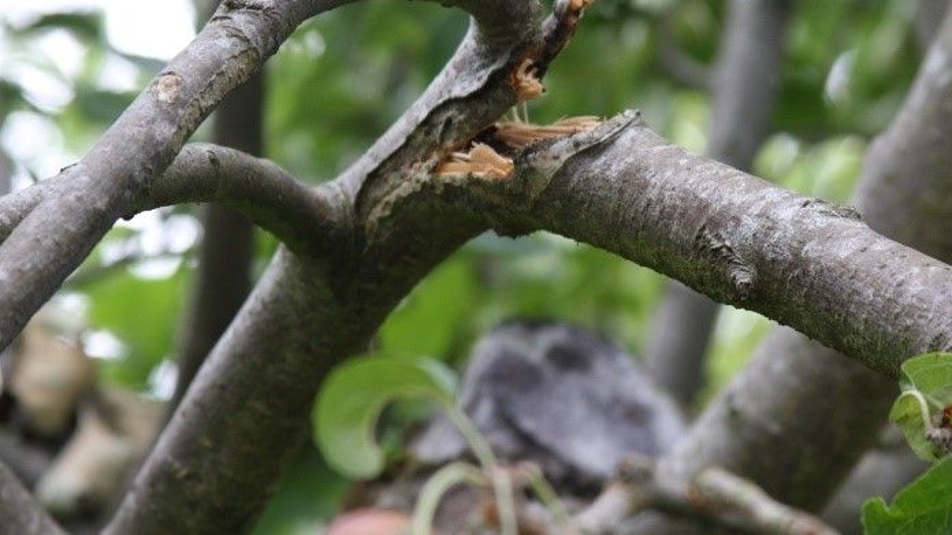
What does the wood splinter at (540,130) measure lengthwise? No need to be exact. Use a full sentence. The maximum extent of the wood splinter at (540,130) is roughly 6 centimetres.
